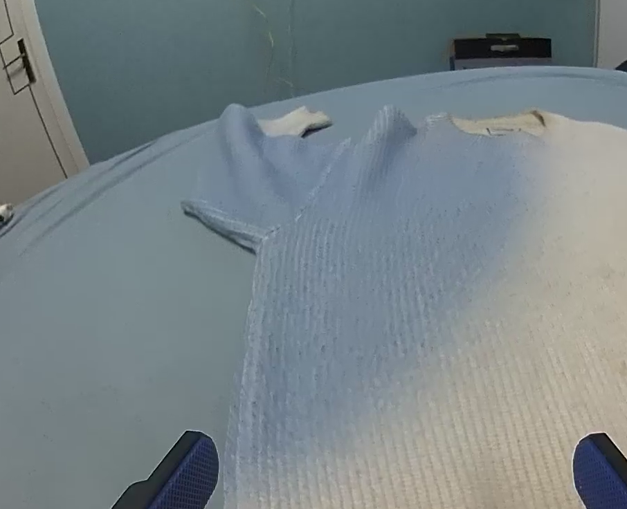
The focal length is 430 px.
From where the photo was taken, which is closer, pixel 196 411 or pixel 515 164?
pixel 196 411

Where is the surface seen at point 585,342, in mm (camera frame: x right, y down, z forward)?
(194, 61, 254)

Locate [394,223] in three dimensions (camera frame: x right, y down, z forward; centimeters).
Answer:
(7.9, -3.1, 41.0)

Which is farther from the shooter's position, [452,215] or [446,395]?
[452,215]

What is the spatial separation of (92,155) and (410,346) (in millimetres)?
2038

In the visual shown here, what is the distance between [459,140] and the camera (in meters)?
0.524

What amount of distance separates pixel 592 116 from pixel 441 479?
0.680m

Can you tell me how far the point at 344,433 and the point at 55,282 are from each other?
1.611ft

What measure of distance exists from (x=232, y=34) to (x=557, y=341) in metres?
1.763

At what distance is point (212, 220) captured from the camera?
19.81 inches

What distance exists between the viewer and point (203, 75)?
5.588 feet

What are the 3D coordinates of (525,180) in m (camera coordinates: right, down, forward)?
(0.231, -0.088, 0.425)

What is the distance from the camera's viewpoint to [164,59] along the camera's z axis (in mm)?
1642

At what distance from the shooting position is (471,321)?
295 millimetres

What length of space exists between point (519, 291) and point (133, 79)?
1.879m

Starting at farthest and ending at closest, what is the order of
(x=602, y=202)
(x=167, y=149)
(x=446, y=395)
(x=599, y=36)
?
(x=599, y=36) → (x=167, y=149) → (x=602, y=202) → (x=446, y=395)

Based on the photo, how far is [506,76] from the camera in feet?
2.649

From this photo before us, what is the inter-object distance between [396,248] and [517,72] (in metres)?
0.710

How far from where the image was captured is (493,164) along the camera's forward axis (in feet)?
1.517

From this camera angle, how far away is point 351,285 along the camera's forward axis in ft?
1.164

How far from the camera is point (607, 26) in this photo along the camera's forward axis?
1.426 meters

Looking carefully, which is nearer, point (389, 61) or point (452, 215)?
point (452, 215)

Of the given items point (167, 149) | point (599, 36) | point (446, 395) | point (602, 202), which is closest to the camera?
point (446, 395)
